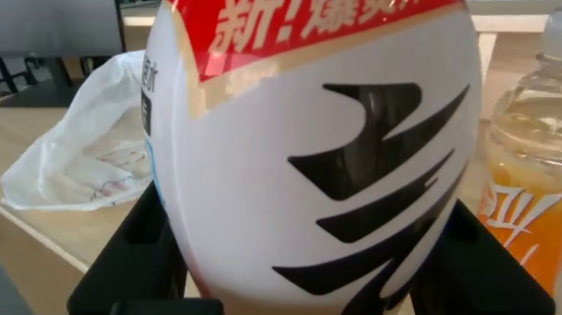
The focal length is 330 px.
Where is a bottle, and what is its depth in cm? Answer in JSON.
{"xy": [320, 146], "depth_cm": 5.7}
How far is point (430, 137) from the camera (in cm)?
6.1
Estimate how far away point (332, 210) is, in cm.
6.1
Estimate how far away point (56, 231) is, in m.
0.40
